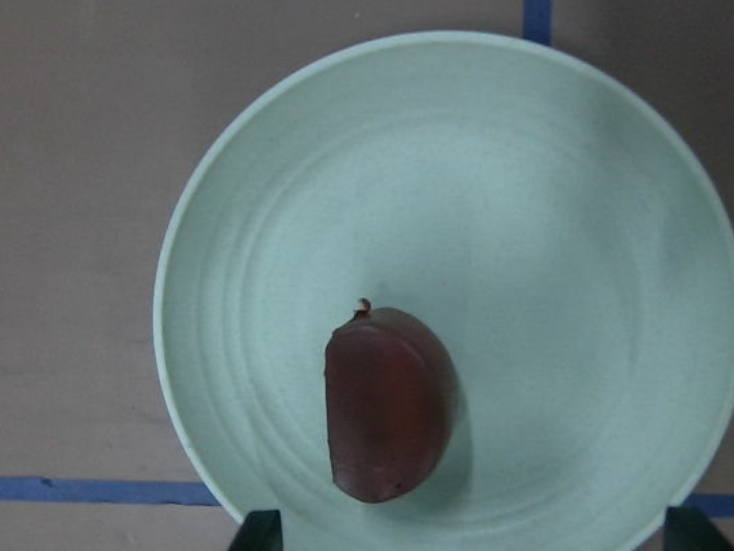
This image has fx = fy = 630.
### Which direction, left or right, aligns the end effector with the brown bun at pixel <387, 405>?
Left.

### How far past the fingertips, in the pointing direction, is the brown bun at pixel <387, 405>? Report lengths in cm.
3.9 cm.

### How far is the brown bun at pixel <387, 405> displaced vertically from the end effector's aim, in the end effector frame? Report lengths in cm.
2.0 cm up.

